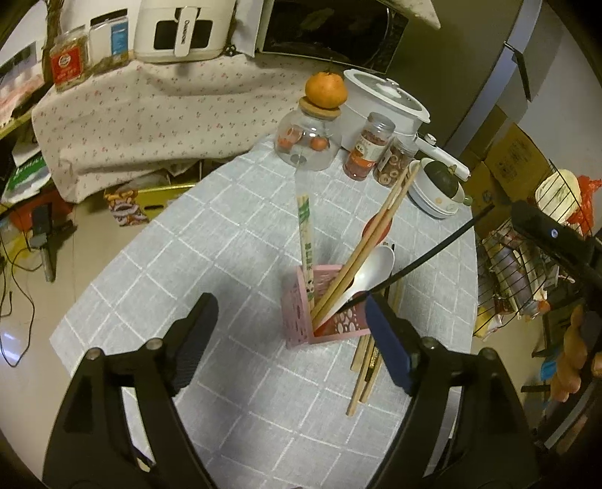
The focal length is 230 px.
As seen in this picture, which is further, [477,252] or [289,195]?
[477,252]

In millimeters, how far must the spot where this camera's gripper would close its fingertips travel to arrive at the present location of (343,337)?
95

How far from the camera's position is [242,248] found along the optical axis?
0.324m

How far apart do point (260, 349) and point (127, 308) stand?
0.180 metres

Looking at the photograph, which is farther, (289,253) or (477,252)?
(477,252)

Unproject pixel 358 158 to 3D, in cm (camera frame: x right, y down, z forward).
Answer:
(13.8, -15.8, 43.7)

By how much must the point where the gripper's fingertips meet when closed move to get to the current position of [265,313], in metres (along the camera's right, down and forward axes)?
(-0.032, 0.063, 0.151)

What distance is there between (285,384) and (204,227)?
0.243 meters

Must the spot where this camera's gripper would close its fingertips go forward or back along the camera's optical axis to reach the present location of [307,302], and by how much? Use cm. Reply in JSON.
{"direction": "forward", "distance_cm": 6.9}

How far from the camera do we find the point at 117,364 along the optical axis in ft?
0.188

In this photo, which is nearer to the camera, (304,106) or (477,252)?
(304,106)

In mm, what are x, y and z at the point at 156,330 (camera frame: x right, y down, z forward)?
(-164, 114, 232)

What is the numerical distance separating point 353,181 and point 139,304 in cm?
45.0

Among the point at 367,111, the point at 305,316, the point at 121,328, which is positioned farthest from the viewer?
the point at 367,111

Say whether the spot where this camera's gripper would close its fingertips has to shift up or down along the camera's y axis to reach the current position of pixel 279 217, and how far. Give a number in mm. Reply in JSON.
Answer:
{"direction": "up", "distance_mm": 66}

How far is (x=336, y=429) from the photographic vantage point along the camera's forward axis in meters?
0.211

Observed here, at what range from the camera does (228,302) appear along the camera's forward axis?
0.278 metres

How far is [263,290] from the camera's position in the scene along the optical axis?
29.8 centimetres

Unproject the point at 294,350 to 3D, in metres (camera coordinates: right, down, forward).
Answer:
(0.005, 0.140, 0.262)

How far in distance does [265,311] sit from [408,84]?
93.4cm

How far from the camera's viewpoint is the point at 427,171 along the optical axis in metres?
0.442

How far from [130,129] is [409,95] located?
2.347 feet

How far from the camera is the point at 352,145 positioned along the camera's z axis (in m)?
0.495

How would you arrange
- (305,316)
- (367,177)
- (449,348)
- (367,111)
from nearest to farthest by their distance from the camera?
(305,316) → (449,348) → (367,111) → (367,177)

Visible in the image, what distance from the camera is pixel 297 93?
22.77 inches

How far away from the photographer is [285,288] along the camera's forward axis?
308mm

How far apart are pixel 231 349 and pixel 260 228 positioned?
0.182 m
